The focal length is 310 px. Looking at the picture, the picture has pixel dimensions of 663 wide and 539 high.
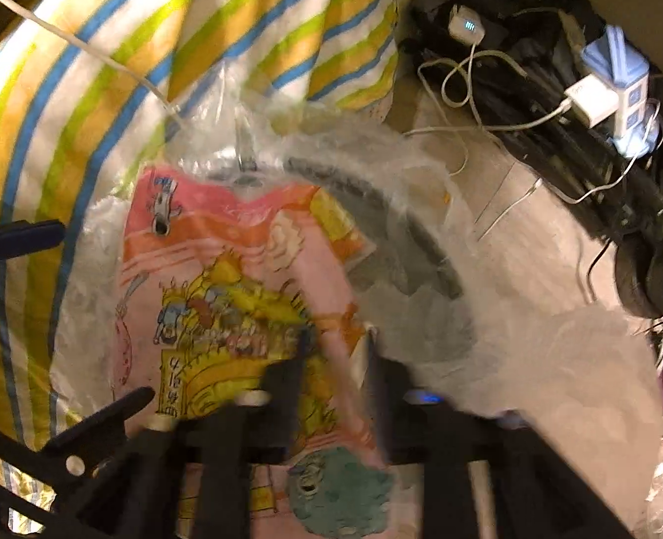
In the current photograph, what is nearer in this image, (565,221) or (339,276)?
(339,276)

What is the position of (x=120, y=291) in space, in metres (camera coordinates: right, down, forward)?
(-0.111, 0.012, 0.132)

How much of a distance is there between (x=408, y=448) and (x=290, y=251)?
7.9 cm

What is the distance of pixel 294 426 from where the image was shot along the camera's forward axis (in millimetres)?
75

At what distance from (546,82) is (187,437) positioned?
0.49 m

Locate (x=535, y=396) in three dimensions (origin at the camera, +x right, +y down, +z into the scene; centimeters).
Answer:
(35.6, 22.3, 40.7)

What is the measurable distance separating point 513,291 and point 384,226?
39.5 cm

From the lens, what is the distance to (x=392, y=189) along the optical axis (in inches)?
5.97

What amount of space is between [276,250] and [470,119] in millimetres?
492

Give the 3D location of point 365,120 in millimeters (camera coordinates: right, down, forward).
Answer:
(28, -122, 226)

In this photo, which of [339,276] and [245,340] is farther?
[245,340]

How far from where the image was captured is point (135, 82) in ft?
0.40

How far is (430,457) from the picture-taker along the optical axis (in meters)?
0.06

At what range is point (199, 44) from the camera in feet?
0.44

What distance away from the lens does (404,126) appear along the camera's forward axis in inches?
18.54

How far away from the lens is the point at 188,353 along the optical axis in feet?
0.43

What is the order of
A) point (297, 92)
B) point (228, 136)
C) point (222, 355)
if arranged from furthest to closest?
point (297, 92)
point (228, 136)
point (222, 355)

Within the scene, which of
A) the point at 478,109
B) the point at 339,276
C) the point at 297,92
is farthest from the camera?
the point at 478,109

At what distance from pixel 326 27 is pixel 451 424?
25.7 centimetres

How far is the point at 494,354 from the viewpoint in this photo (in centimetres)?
13.6

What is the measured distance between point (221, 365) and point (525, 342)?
1.577 feet

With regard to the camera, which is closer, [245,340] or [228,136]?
[245,340]

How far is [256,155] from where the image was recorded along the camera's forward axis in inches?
6.19
